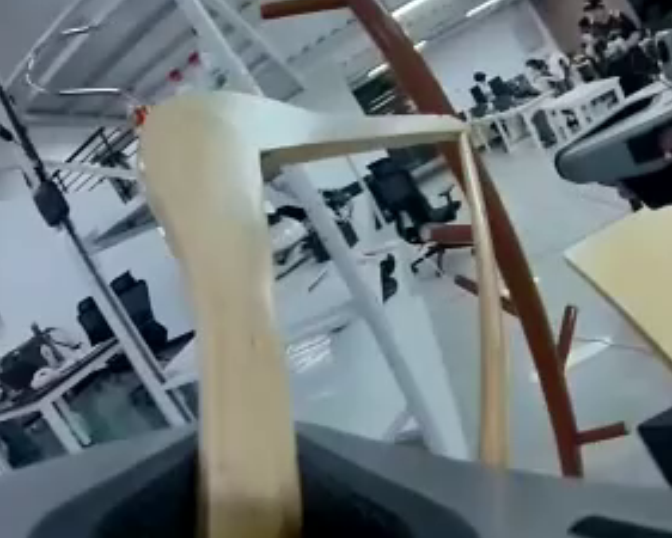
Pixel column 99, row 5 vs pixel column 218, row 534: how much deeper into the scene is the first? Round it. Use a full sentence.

Seen from the camera, pixel column 99, row 5 lies further off than pixel column 218, row 534 by about 20 inches.

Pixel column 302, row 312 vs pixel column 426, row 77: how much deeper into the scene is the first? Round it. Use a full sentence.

Seen from the camera, pixel column 302, row 312 lies further off than pixel column 426, row 77 by about 19 inches.

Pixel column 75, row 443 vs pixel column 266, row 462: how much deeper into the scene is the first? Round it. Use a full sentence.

Seen from the camera, pixel column 75, row 443 lies further off than pixel column 266, row 462 by about 64 inches.

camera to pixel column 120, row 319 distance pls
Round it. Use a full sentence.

The photo places pixel column 120, row 319 at a depth of 34 inches.

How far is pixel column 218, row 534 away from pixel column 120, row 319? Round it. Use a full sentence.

The actual distance between pixel column 218, row 534 and pixel column 120, row 319 is close to 37 inches.

